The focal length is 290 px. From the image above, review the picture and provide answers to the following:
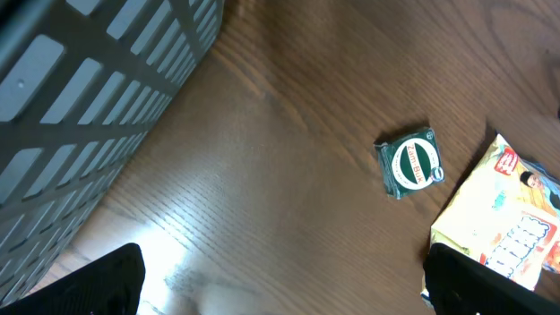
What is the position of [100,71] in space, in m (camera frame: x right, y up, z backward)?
(-0.073, 0.035, -0.119)

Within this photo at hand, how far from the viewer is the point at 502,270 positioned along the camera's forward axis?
32.1cm

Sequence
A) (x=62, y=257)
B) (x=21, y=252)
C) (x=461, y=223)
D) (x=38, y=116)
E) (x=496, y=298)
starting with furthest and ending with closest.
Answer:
1. (x=461, y=223)
2. (x=62, y=257)
3. (x=21, y=252)
4. (x=38, y=116)
5. (x=496, y=298)

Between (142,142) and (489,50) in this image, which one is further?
(489,50)

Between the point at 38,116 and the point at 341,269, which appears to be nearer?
the point at 38,116

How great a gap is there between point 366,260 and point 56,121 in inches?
12.87

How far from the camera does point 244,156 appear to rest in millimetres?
315

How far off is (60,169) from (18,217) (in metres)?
0.027

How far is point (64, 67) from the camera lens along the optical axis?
0.095m

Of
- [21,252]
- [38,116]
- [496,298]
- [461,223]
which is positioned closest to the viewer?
[496,298]

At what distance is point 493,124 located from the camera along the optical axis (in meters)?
0.353

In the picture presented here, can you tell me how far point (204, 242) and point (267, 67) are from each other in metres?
0.200

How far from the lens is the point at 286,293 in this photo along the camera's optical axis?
13.04 inches

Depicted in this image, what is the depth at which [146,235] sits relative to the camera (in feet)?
1.002

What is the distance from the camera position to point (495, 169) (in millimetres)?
316

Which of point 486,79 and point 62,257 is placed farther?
point 486,79

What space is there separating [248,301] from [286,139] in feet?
0.613

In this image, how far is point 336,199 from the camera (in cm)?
33.2

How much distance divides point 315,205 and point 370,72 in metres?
0.162

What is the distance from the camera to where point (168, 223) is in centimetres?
30.8

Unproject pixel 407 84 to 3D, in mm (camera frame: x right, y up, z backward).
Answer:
(147, 85, -335)

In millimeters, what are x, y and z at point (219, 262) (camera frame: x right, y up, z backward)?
(-67, -115, -318)

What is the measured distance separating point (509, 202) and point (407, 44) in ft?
0.681
